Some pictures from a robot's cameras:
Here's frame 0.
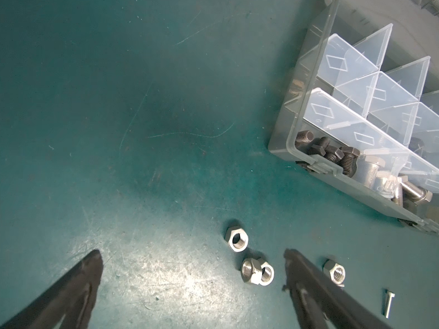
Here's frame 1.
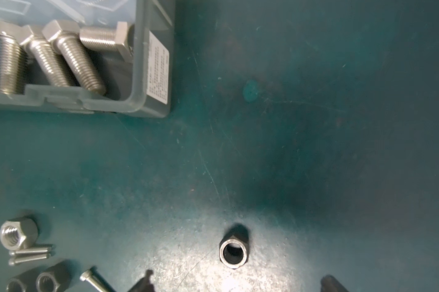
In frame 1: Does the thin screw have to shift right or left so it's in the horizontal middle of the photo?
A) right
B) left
A
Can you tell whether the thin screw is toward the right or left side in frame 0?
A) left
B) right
B
